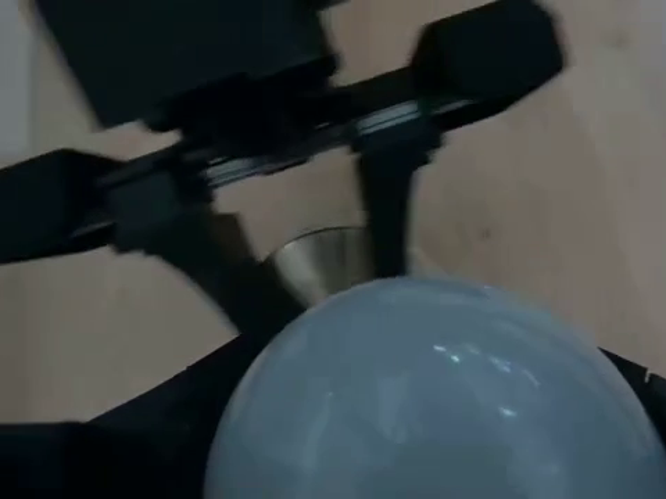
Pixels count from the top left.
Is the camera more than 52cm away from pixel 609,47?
No.

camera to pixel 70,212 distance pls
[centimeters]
About 13.5cm.

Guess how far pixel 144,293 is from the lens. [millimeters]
About 267mm.

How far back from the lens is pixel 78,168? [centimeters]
About 14.1cm.

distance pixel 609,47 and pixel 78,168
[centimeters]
About 29.5cm.

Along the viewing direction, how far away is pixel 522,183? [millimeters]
About 253mm.

